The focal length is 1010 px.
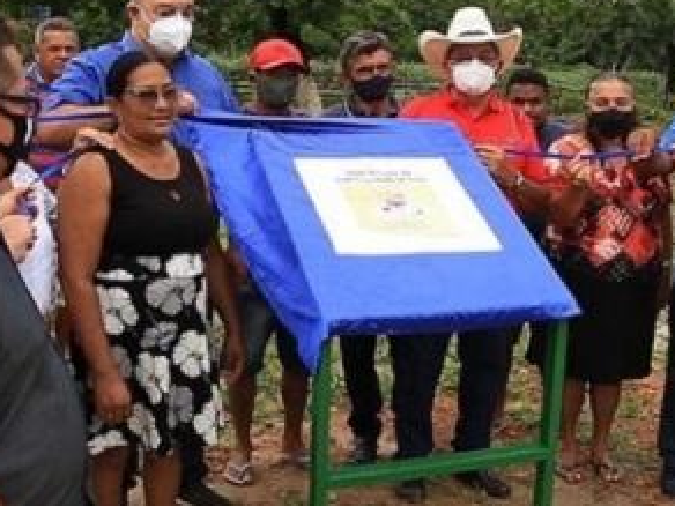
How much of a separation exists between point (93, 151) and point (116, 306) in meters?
0.44

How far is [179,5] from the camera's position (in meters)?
3.22

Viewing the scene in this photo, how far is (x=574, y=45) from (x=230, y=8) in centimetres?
3100

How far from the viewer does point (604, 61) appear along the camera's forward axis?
35517 millimetres

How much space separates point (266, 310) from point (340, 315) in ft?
4.12

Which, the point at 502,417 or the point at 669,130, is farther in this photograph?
the point at 502,417

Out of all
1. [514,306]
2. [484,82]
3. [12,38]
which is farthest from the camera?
[484,82]

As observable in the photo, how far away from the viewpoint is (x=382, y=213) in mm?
2997

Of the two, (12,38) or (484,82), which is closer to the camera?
(12,38)

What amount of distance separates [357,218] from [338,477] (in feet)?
2.40

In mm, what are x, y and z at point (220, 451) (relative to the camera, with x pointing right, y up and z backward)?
(-500, -852, -4404)

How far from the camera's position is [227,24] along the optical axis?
3.83 m

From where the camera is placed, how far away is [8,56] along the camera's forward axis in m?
1.67

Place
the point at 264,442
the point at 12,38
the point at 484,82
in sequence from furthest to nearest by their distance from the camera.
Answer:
the point at 264,442 > the point at 484,82 > the point at 12,38

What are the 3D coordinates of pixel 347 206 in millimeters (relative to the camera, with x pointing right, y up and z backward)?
(31, 136, -2968)

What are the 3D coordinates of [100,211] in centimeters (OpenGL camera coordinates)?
(-64, 11, -276)

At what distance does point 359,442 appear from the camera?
14.0 ft

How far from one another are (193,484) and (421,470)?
1.23 m

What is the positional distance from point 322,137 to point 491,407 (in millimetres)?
1421

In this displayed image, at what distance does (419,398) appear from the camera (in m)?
3.93

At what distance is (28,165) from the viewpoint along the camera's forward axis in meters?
3.09

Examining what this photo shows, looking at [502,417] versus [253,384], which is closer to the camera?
[253,384]

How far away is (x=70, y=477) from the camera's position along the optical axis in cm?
186
